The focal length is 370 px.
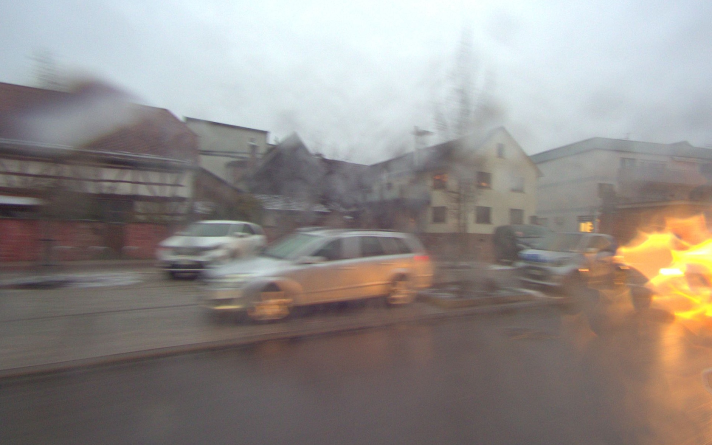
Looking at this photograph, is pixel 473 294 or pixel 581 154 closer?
pixel 473 294

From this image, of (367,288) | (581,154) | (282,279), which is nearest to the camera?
(282,279)

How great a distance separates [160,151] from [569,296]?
85.4 feet

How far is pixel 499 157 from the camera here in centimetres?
3085

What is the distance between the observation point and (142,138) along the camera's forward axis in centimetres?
2619

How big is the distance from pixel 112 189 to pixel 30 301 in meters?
19.8

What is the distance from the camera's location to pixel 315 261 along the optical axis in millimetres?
6211

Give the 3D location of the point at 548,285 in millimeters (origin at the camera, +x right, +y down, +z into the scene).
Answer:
(4963, 1555, 9557)

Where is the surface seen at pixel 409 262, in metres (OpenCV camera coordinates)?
(1.10, 0.78, 7.55)

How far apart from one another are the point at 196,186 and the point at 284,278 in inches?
901

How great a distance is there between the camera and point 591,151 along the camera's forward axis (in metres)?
35.8

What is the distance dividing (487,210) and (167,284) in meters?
26.2

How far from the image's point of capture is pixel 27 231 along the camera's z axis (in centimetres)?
1665

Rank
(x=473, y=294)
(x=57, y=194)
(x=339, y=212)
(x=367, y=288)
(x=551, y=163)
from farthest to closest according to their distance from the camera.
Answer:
(x=551, y=163)
(x=339, y=212)
(x=57, y=194)
(x=473, y=294)
(x=367, y=288)

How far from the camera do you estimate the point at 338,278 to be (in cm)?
663

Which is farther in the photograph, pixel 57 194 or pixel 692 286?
pixel 57 194

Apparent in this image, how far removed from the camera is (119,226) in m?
19.5

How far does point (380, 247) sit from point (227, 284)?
2942 millimetres

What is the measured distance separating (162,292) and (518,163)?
2994 cm

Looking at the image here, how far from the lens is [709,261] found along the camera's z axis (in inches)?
282

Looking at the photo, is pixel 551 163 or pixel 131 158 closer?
pixel 131 158

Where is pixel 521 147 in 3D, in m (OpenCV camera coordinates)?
(14.04, -6.11, 31.53)

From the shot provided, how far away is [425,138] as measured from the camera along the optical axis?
29.3 feet
